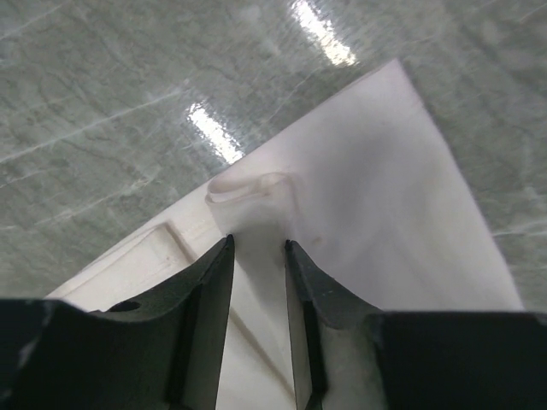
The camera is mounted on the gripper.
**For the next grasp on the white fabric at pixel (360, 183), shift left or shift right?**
Right

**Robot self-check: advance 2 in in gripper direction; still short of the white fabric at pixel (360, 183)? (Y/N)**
N

